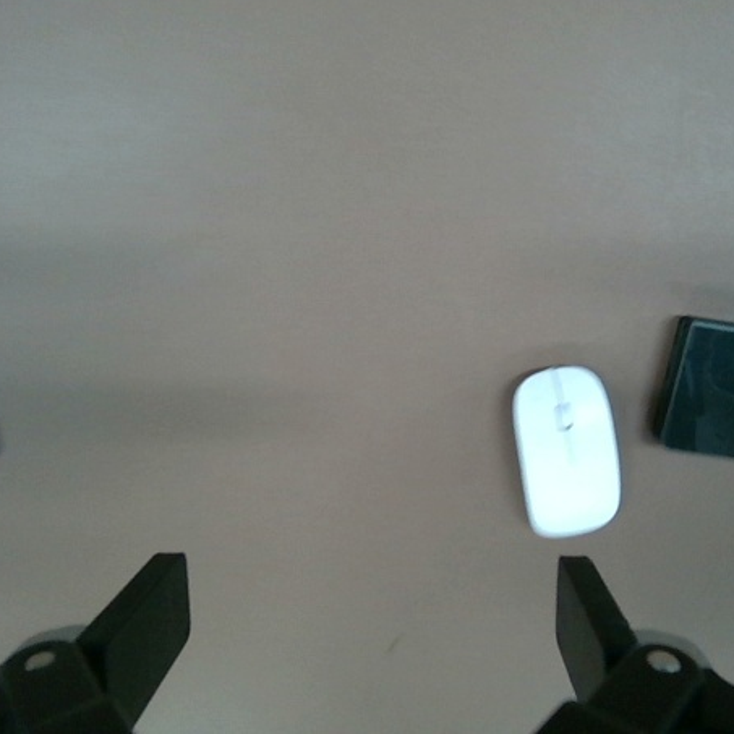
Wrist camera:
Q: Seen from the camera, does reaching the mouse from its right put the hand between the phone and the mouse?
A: yes
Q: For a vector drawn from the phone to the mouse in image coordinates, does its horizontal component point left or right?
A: left
